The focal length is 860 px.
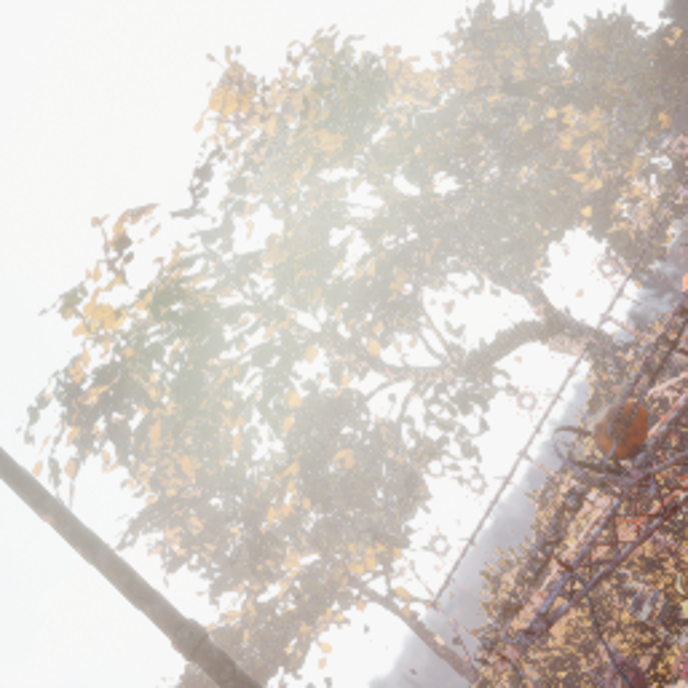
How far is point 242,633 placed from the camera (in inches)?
2500

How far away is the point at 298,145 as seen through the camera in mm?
44963

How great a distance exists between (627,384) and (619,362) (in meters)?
4.24

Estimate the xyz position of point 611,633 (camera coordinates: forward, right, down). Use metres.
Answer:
(39.98, 10.21, 10.94)

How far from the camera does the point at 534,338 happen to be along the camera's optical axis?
48833 millimetres

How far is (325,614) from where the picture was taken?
6483cm

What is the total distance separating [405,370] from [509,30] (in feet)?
131

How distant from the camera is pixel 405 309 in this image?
4320 cm

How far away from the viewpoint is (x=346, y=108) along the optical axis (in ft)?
178

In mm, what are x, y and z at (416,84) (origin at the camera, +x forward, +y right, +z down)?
(76018, 6273, -23673)

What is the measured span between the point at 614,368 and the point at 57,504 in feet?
145

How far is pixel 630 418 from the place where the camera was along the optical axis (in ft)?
27.4

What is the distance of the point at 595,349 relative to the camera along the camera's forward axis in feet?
161

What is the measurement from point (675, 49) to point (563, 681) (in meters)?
50.2

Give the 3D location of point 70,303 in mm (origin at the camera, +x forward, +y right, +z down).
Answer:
(37329, -12324, -1902)

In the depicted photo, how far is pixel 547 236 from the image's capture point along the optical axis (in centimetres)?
6964

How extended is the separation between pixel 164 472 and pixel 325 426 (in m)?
12.7

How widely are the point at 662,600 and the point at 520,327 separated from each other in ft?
56.2
